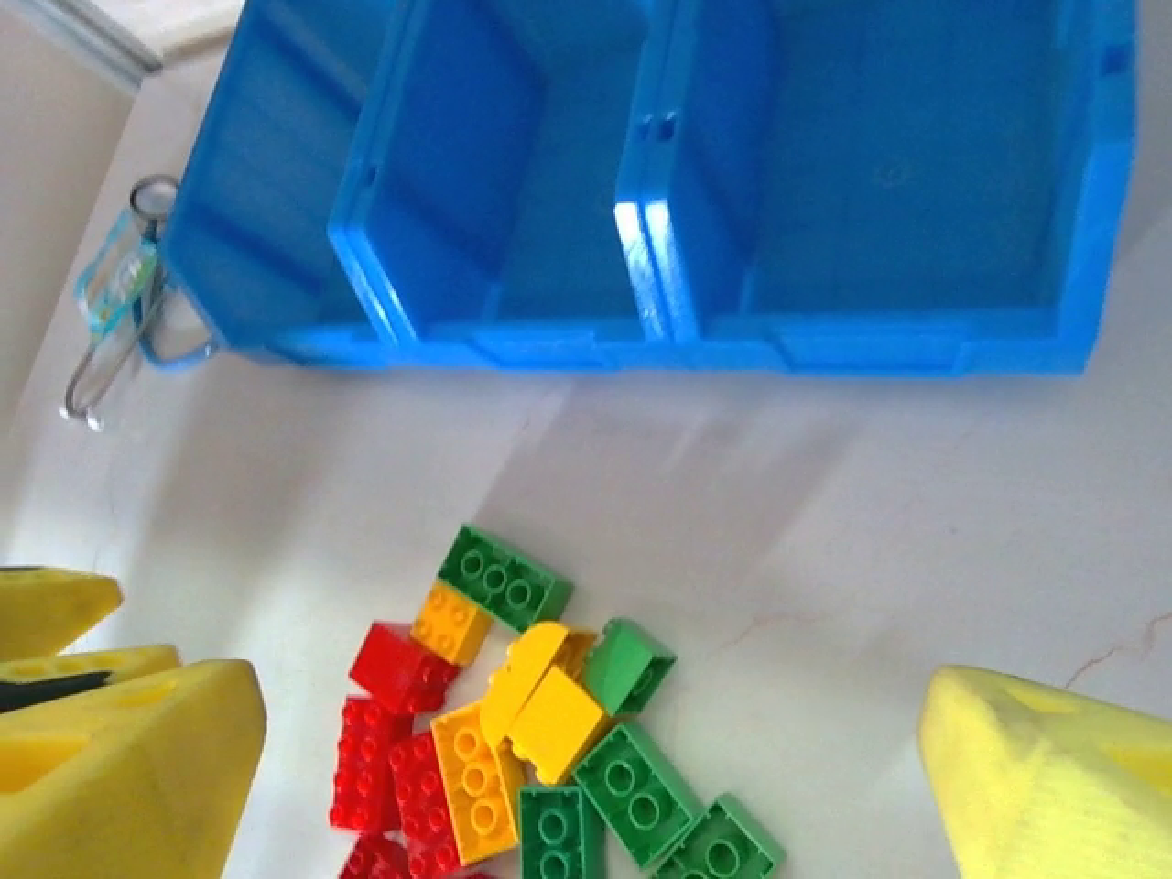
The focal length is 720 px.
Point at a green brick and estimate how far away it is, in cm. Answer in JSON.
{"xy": [522, 594], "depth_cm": 35.6}
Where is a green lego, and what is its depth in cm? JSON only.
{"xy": [629, 667], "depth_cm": 30.5}
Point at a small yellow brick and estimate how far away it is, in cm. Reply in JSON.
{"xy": [449, 627], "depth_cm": 36.2}
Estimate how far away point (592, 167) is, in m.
0.430
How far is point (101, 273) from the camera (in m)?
0.615
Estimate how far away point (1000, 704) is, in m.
0.078
